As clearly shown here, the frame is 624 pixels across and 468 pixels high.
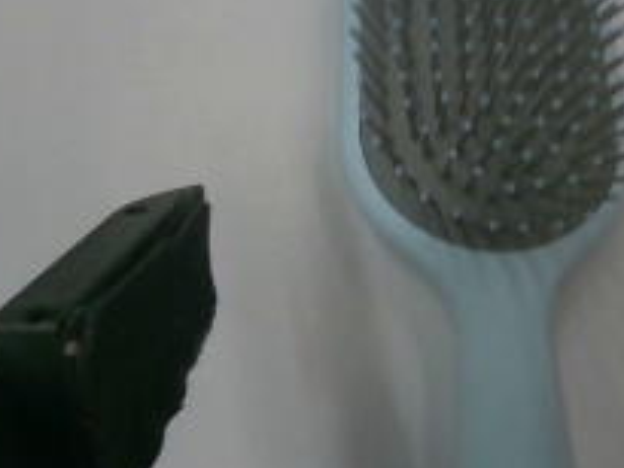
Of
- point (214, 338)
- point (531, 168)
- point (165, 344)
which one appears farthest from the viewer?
point (214, 338)

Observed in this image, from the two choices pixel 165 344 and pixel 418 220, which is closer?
pixel 165 344

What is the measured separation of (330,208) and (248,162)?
0.024 m

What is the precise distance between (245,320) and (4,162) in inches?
2.85

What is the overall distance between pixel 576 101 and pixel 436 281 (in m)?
0.051

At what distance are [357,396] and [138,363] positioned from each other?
8.4 cm

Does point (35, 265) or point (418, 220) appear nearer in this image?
point (418, 220)

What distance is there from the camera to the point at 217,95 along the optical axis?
17.6 cm

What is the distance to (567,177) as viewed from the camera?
0.139m

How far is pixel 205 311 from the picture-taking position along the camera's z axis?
3.74 inches

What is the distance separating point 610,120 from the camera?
0.141 metres

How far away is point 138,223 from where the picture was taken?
86 millimetres

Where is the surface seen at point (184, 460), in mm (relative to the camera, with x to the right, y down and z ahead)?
(-27, 49, 153)

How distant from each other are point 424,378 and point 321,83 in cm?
8.0

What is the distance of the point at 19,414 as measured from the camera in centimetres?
7.0

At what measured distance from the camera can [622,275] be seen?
0.517ft

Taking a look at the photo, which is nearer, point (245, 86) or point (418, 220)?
point (418, 220)

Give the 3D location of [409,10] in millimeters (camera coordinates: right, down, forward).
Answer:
(23, -52, 150)

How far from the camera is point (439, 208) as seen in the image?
0.141 m

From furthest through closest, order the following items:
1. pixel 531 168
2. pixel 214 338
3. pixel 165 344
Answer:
1. pixel 214 338
2. pixel 531 168
3. pixel 165 344

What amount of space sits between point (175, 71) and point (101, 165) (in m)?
0.031

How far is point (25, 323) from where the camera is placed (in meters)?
0.068

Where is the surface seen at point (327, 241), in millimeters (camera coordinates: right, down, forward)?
(4, 2, 164)
